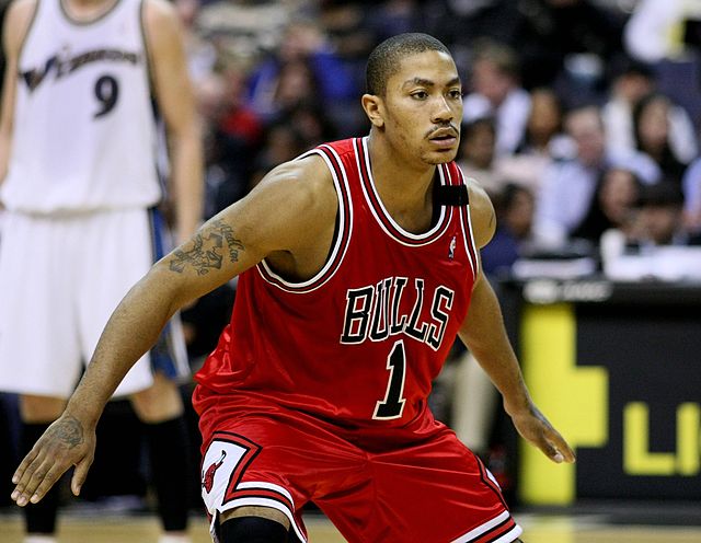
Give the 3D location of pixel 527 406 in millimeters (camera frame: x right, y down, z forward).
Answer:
(534, 409, 8281)

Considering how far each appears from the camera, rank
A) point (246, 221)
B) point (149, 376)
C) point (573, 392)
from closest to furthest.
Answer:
point (246, 221) → point (149, 376) → point (573, 392)

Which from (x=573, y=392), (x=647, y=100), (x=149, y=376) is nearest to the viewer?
(x=149, y=376)

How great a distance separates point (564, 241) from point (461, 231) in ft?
34.2

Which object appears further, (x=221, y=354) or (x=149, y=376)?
(x=149, y=376)

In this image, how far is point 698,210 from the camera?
17.6m

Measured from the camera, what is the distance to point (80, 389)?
6.62 m

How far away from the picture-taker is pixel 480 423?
1437 centimetres

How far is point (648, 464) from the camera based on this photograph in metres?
14.2

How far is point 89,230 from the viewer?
33.1 feet

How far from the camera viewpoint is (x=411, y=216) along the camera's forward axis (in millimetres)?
7512

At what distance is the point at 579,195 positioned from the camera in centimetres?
1875

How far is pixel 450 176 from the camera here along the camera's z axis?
7.64m

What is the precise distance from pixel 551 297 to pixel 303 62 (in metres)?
8.23

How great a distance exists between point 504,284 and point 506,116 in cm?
664

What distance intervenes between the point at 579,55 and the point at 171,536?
1335cm

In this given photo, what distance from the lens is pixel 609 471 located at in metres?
14.2

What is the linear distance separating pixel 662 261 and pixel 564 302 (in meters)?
1.02

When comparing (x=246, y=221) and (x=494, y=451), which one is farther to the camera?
(x=494, y=451)

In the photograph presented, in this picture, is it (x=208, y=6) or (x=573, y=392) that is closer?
(x=573, y=392)

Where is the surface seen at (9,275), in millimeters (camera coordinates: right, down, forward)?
(-1261, 14, 10133)

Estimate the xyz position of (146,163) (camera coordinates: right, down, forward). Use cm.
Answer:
(-76, -40, 1021)

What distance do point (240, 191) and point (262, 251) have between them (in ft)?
41.4
